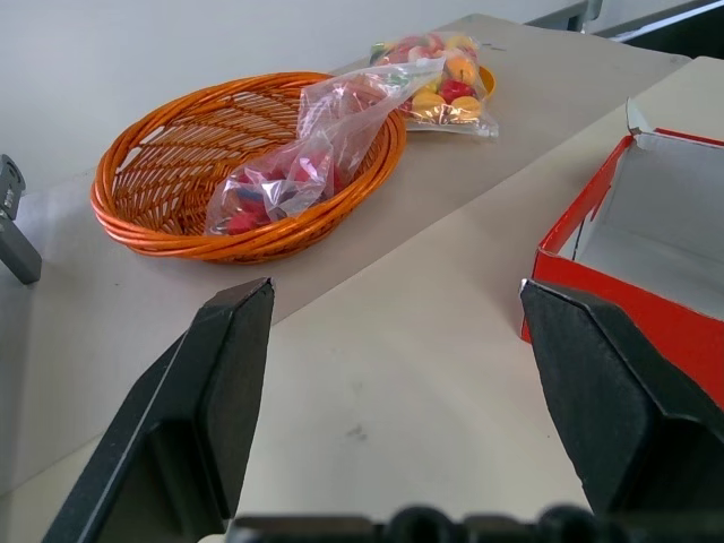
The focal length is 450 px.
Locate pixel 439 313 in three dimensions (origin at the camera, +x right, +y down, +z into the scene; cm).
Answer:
(5.3, 2.8, 30.8)

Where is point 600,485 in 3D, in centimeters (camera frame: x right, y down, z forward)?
(3.8, 3.4, 7.2)

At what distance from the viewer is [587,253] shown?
31.9 centimetres

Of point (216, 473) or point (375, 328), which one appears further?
point (375, 328)

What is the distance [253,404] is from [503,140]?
441 millimetres

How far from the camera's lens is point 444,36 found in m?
0.529

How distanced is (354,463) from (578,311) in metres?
0.193

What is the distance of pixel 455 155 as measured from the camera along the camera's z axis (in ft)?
1.482

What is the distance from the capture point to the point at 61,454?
0.269 metres

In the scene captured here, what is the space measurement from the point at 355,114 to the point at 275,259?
0.141 m

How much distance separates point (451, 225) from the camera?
373mm

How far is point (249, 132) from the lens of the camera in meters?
0.469

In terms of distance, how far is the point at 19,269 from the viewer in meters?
0.387

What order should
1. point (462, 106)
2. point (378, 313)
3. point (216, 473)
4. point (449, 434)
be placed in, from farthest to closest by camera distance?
point (462, 106), point (378, 313), point (449, 434), point (216, 473)

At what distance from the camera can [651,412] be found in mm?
61

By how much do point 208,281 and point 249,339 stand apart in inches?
11.90

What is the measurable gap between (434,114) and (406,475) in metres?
0.340

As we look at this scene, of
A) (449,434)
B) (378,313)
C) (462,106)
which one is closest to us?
(449,434)

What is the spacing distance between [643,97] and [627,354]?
533mm

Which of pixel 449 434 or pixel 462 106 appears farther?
pixel 462 106

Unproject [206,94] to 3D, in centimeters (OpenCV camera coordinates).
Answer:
(-15.7, -18.0, 44.7)

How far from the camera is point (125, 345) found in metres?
0.327

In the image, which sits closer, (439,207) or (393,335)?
(393,335)
